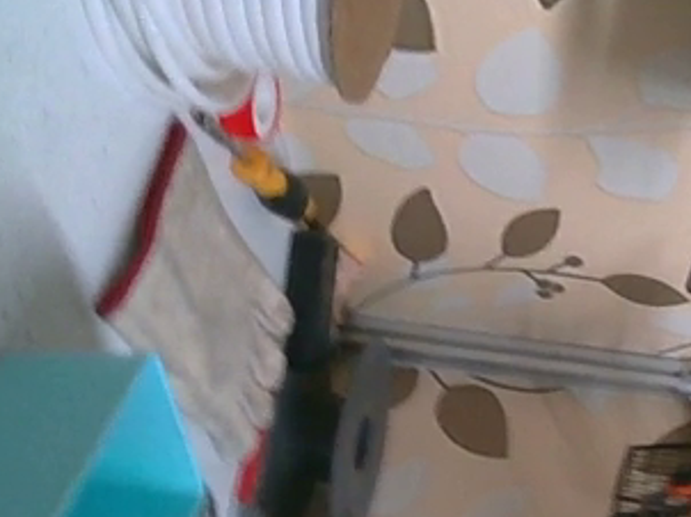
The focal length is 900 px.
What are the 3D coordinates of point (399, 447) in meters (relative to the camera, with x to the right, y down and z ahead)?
(0.056, 0.197, 0.918)

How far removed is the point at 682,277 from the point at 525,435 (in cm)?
23.8

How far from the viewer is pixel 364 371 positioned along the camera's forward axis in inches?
31.56

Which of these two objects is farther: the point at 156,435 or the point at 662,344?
the point at 662,344

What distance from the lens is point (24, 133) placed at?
414mm

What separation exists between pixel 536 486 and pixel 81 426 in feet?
2.032

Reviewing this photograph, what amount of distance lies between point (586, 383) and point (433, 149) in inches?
13.60

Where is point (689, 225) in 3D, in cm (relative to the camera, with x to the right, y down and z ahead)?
(28.7, -2.8, 72.4)

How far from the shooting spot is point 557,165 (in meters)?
0.710

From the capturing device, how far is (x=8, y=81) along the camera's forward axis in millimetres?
400

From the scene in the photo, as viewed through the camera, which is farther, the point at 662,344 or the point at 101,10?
the point at 662,344

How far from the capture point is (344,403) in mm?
744

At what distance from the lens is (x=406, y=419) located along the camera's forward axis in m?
0.935

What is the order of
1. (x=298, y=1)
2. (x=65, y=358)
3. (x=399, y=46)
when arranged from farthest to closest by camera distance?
(x=399, y=46)
(x=298, y=1)
(x=65, y=358)

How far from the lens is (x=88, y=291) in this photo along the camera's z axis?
469mm

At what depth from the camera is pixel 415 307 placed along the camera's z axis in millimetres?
931

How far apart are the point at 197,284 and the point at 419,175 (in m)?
0.264

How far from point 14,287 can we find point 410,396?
595mm

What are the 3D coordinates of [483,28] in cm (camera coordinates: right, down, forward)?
(9.5, -15.5, 62.1)

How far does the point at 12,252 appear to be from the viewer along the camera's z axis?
0.409 m

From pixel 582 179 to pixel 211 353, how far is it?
0.333 meters

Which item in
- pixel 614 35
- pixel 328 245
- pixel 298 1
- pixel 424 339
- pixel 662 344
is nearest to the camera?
pixel 298 1

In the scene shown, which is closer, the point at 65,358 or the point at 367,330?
the point at 65,358
